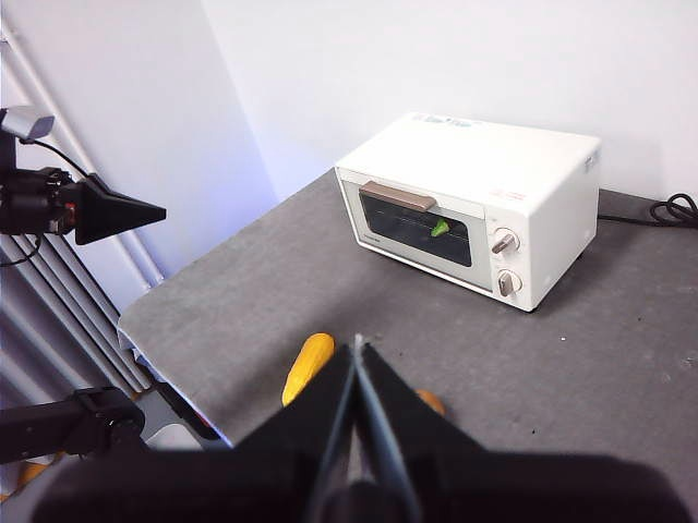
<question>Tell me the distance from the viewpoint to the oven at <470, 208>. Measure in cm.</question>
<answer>approximately 66.8 centimetres</answer>
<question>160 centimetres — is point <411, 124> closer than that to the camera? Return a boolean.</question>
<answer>true</answer>
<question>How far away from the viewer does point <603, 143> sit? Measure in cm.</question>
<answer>approximately 86.1 centimetres</answer>
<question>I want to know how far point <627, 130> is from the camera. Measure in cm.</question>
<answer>approximately 82.0 centimetres</answer>
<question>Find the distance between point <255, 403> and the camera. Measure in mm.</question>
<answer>approximately 732 millimetres</answer>
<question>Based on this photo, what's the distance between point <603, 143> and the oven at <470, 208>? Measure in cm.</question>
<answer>approximately 36.2 centimetres</answer>
